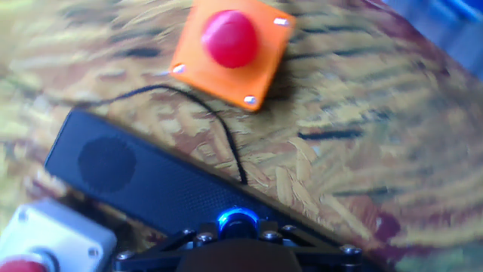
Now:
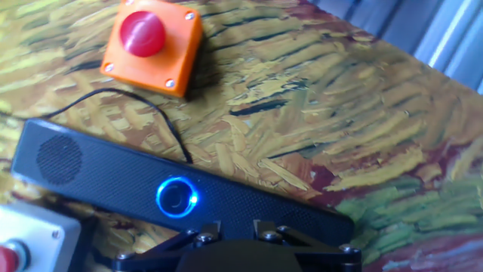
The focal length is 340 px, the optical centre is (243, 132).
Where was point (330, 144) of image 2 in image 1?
[404, 192]
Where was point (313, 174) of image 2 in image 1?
[379, 222]
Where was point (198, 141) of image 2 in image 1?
[256, 160]
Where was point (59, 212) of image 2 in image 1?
[89, 217]
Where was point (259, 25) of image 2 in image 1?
[346, 38]
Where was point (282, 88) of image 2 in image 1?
[362, 116]
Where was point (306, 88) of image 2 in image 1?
[387, 120]
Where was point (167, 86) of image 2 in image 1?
[246, 102]
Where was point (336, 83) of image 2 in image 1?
[421, 121]
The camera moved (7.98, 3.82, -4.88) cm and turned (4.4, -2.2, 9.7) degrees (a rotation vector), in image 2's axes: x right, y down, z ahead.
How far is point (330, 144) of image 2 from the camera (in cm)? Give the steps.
In image 1: (404, 192)
Lens distortion: small
With the camera's turn undone = (404, 192) rotated by (-4.4, 2.2, -9.7) degrees = (433, 190)
Parallax in x = 433 - 330 = 103 px
Pixels from centre = 433 - 243 = 190 px
Depth = (focal length * move right - pixels from centre * move ahead) / parallax = (340 * 7.98 - 190 * (-4.88)) / 103 = (2713.2 - (-927.2)) / 103 = 3640.4 / 103 = 35.3 cm
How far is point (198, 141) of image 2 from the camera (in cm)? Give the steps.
In image 1: (256, 160)
Lens distortion: small
With the camera's turn undone = (256, 160) rotated by (-4.4, 2.2, -9.7) degrees = (276, 183)
Parallax in x = 276 - 198 = 78 px
Pixels from centre = 276 - 243 = 33 px
Depth = (focal length * move right - pixels from centre * move ahead) / parallax = (340 * 7.98 - 33 * (-4.88)) / 78 = (2713.2 - (-161.04)) / 78 = 2874.24 / 78 = 36.8 cm
